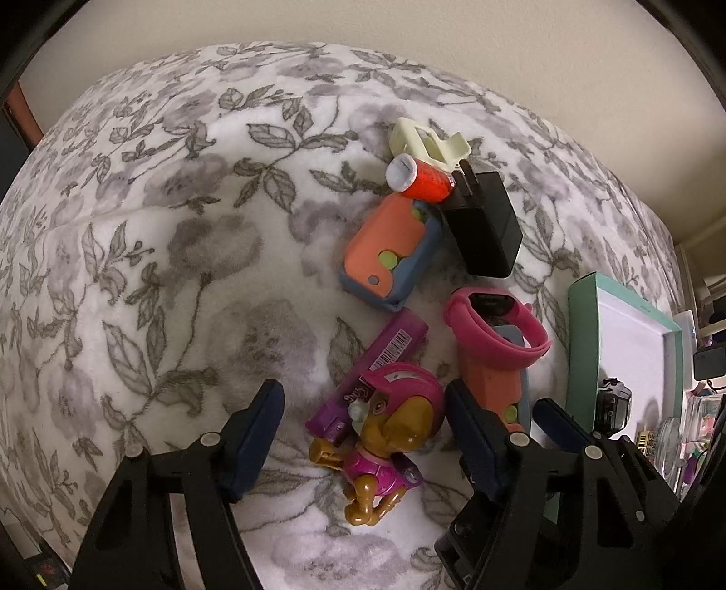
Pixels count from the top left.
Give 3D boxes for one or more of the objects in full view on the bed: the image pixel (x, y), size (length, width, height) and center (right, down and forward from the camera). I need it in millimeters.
toy dog figurine: [406, 406]; [73, 48, 44]; [6, 66, 108] mm
black power adapter: [479, 213]; [58, 39, 48]; [68, -41, 149] mm

